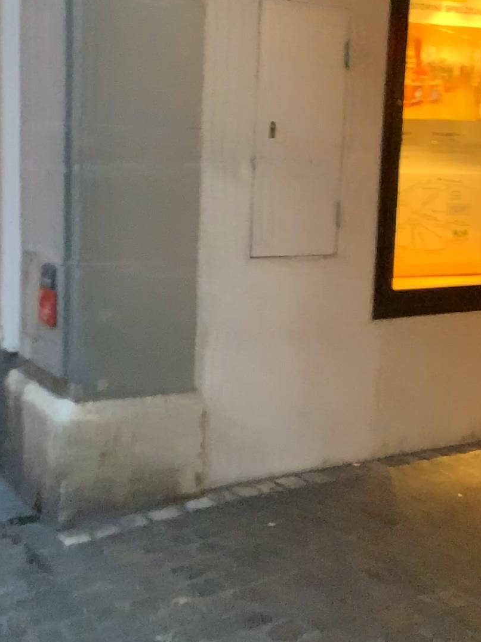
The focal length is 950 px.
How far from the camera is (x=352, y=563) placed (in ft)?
9.29

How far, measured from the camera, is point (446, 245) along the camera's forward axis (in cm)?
435

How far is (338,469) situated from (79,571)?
1.28m

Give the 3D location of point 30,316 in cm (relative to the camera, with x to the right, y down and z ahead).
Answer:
(-73, -1, 329)

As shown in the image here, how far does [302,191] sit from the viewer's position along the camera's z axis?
3418mm

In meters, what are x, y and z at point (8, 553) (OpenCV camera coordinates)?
(-0.69, 0.69, 2.86)

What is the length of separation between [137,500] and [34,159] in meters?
1.20

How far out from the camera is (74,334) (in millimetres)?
3028

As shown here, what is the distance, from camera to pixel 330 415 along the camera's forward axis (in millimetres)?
3681

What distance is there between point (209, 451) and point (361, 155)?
122 centimetres

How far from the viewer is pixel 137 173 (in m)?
3.06

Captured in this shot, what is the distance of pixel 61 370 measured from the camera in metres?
3.08

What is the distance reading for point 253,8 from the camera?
3.18 meters

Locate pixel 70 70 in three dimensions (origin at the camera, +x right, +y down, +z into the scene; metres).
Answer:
(-0.52, -0.77, 2.87)

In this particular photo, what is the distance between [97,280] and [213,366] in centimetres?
57

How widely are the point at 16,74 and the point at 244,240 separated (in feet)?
3.20

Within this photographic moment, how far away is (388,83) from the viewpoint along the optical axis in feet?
11.6
